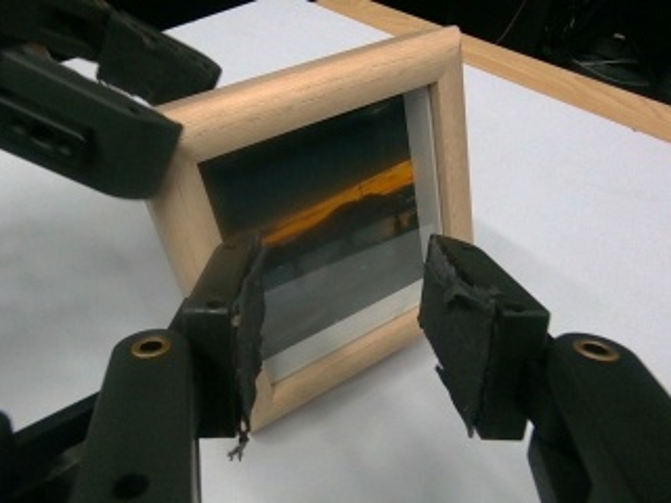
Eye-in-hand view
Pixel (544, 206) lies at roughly 281 mm from the camera.
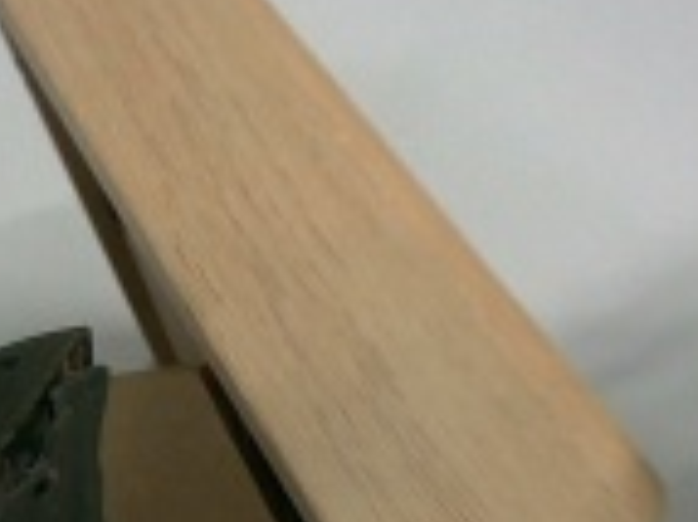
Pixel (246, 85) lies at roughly 123 mm from the camera.
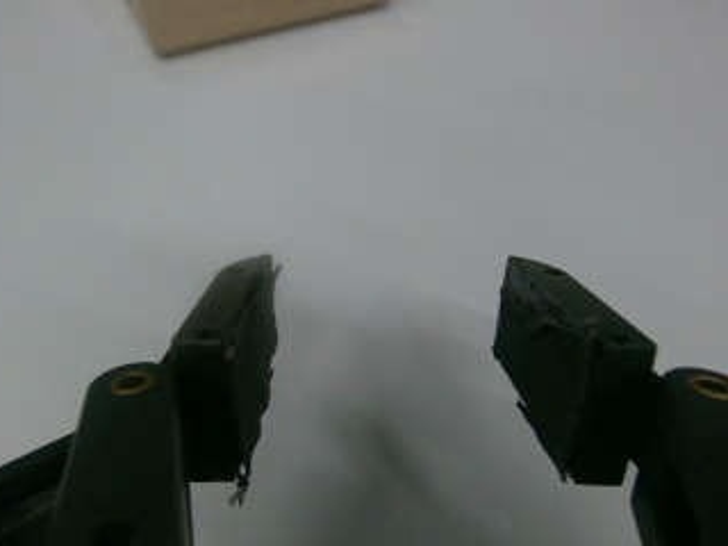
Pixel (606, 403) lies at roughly 73 mm from the camera.
